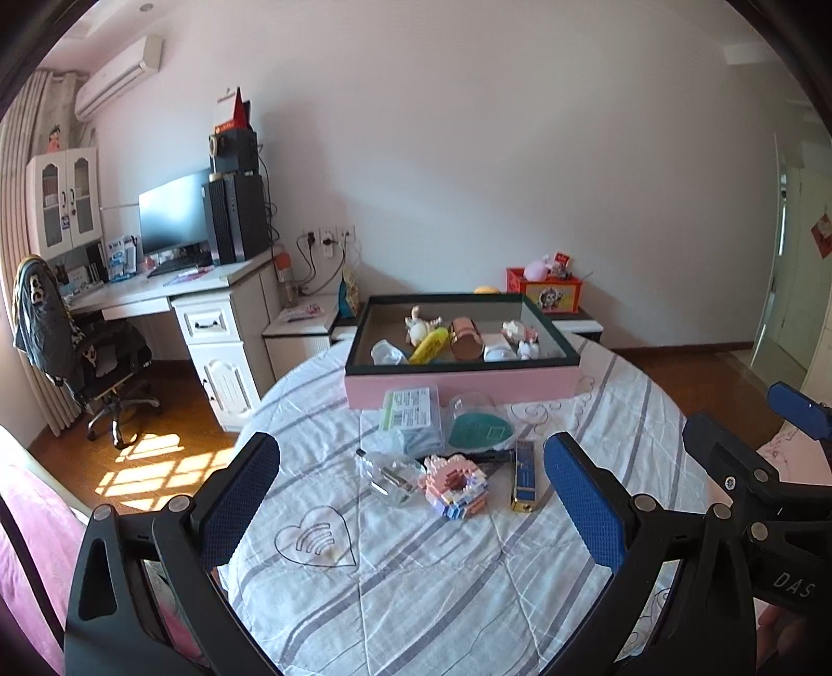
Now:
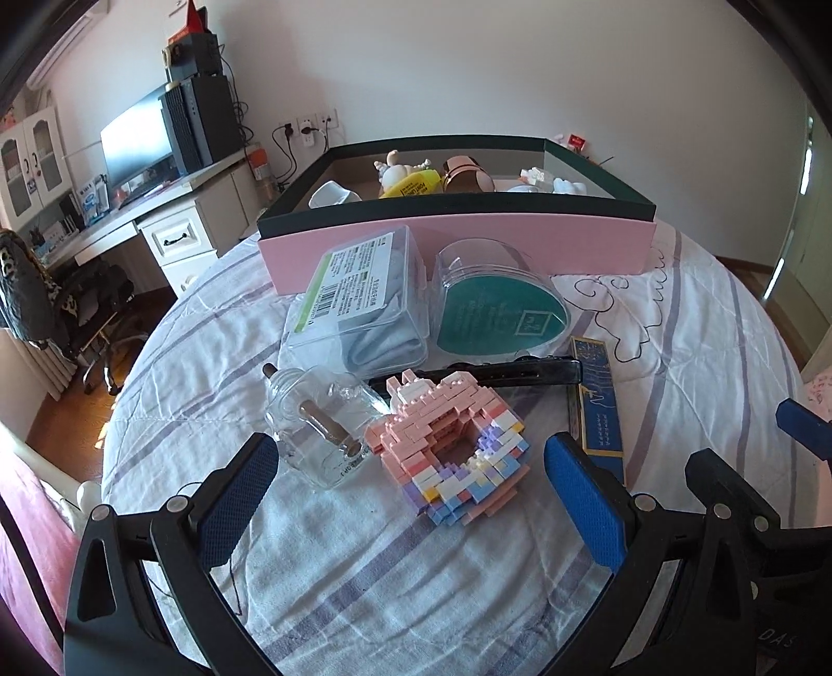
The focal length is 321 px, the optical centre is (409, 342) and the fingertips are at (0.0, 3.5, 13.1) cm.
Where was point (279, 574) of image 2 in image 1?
[378, 542]
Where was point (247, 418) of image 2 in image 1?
[349, 476]
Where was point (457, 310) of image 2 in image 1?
[458, 427]
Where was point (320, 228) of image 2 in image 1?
[382, 375]
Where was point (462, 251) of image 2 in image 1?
[462, 398]
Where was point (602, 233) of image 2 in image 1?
[546, 378]
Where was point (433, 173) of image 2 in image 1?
[444, 331]
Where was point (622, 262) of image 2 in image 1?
[559, 392]
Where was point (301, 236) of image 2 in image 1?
[371, 379]
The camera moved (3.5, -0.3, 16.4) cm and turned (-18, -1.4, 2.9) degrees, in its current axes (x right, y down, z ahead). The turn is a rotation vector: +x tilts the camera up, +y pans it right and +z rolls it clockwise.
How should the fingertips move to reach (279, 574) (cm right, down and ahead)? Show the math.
In image 1: (378, 542)
Lens distortion: large, but it has little effect on this depth
With the camera's turn undone = (378, 542) rotated by (18, 1.4, -2.9) degrees = (396, 422)
Parallax in y = 422 - 574 = -152 px
Pixels from centre = 422 - 342 = 80 px
Depth = (focal length * move down - pixels from centre * move ahead) / parallax = (321 * (-0.3) - 80 * 16.4) / (-152) = (-96.3 - 1312) / (-152) = -1408.3 / (-152) = 9.3 cm
Right of the camera ≈ -5.0 cm
Down from the camera ≈ 9.0 cm
From the fingertips = (right, down, depth) - fingertips = (-5.0, 9.0, 9.3) - (0.0, 3.5, 13.1) = (-5.0, 5.5, -3.8) cm
Is that point where the fingertips would close? no
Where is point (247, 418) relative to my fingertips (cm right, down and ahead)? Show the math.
In image 1: (349, 476)
Lens distortion: too large to triangulate
Depth ≈ 14.1 cm
Right of the camera ≈ -8.0 cm
Down from the camera ≈ 3.8 cm
From the fingertips = (right, down, depth) - fingertips = (-8.0, 3.8, 14.1) - (0.0, 3.5, 13.1) = (-8.0, 0.3, 1.0) cm
Is that point where the fingertips would close? no
